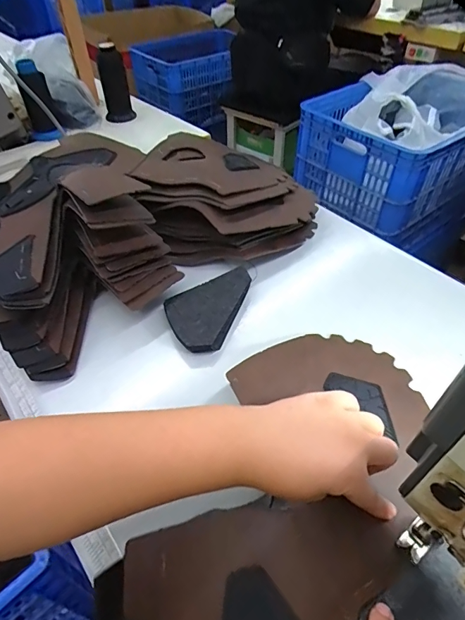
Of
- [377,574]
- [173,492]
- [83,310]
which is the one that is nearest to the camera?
[173,492]

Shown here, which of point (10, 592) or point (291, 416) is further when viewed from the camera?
point (10, 592)

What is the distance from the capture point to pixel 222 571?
278 millimetres

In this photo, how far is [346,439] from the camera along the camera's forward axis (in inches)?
11.19

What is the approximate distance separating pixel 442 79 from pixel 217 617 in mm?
1681

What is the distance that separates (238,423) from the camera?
11.14 inches

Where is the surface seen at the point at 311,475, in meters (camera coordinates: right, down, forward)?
(0.054, 0.113, 0.273)

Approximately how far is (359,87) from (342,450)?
1.37m

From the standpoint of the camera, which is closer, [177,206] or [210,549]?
[210,549]

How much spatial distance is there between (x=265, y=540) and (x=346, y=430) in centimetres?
9.7

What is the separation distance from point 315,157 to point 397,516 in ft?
3.77

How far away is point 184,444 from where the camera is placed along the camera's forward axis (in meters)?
0.26

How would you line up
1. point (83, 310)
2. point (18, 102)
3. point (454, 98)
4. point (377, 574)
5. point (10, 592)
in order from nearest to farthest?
point (377, 574)
point (83, 310)
point (10, 592)
point (18, 102)
point (454, 98)

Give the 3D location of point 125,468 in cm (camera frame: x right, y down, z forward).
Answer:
(-6.6, 9.9, 24.8)

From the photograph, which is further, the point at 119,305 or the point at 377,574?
the point at 119,305

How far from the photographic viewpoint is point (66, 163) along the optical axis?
51.5 cm

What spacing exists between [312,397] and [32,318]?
0.966 feet

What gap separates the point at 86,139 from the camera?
58.8 centimetres

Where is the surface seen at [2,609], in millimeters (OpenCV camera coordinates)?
(-326, 425, 567)

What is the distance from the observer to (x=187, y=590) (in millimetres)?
274

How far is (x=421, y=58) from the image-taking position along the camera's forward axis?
57.88 inches

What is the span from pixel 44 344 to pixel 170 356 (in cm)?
13.3

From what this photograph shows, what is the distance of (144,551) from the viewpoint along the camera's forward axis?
0.28m
